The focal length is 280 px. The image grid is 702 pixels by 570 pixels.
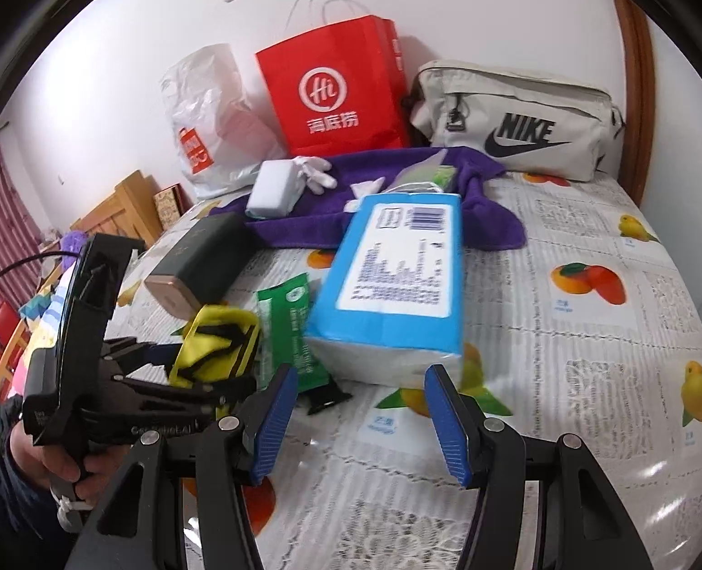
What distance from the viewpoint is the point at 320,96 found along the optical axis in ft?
1.310

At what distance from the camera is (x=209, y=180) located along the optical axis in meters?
0.514

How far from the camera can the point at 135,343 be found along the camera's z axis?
0.190 meters

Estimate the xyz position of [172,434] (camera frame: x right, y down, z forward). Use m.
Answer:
(-0.098, 0.079, 0.112)

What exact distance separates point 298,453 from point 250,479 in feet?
0.363

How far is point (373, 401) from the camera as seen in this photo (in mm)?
172

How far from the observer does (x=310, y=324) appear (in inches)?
6.31

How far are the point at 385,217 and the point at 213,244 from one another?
0.610ft

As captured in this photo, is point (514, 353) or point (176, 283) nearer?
point (514, 353)

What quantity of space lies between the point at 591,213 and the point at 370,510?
40.4 cm

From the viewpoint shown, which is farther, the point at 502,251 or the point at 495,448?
the point at 502,251

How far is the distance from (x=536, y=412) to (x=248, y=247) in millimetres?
331

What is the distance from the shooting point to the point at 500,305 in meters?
0.201

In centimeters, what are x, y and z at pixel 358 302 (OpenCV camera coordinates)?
(0.4, 1.0, 16.0)

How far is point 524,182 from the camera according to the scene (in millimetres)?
337

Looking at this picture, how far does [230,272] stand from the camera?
0.989ft

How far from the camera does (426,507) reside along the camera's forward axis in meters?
0.115

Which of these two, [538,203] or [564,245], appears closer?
[564,245]

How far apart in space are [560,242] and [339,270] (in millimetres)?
236

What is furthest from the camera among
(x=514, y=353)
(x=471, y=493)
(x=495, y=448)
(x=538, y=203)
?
(x=538, y=203)

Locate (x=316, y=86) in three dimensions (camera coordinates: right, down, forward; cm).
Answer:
(-6.2, -33.9, 38.7)

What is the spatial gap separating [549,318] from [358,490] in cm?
18.6

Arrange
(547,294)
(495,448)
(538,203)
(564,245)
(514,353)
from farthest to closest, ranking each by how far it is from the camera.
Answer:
(538,203), (564,245), (547,294), (514,353), (495,448)
